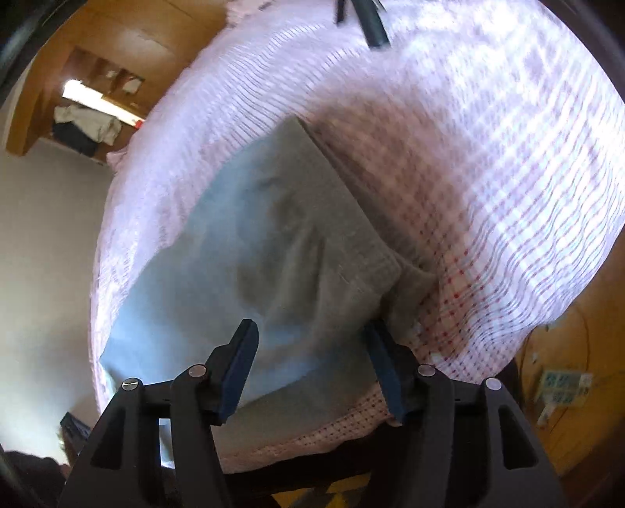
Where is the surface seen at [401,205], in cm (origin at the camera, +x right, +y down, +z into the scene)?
(4.3, -2.9, 11.1)

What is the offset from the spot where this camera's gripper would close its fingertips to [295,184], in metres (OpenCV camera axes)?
(-0.012, -0.082, 0.003)

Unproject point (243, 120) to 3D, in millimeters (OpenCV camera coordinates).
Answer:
(-71, -143, 205)

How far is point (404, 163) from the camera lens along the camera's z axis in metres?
0.11

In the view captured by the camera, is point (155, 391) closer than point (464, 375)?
Yes

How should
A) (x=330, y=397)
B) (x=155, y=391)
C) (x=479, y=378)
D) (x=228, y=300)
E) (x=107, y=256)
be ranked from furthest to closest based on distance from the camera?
(x=107, y=256) > (x=228, y=300) > (x=330, y=397) > (x=479, y=378) > (x=155, y=391)

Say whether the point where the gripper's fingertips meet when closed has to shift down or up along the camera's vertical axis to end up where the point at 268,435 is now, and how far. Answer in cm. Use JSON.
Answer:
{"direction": "down", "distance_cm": 7.1}

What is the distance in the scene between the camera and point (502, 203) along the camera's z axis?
0.258 feet

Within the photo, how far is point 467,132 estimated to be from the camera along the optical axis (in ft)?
0.30

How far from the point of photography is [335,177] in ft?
0.38

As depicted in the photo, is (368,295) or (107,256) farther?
(107,256)

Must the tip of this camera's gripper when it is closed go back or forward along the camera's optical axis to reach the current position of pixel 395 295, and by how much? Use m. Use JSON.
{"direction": "back", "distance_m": 0.029}

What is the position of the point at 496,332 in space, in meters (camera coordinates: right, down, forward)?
(0.080, 0.030, 0.081)

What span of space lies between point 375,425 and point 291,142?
0.17m

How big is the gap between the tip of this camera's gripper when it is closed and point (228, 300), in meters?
0.06

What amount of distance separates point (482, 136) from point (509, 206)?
39 mm

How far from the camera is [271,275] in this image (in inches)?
5.41

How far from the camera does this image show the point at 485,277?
3.28 inches

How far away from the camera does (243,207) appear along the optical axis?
0.15 m

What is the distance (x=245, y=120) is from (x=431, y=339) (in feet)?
0.78

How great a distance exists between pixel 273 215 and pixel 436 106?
0.12 meters

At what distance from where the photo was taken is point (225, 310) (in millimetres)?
153

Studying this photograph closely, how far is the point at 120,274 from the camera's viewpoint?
14.62 inches

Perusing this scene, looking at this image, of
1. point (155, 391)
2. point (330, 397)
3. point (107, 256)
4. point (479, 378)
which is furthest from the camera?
point (107, 256)

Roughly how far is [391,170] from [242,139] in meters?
0.15

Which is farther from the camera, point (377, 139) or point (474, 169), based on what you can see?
point (377, 139)

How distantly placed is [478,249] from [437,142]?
0.189ft
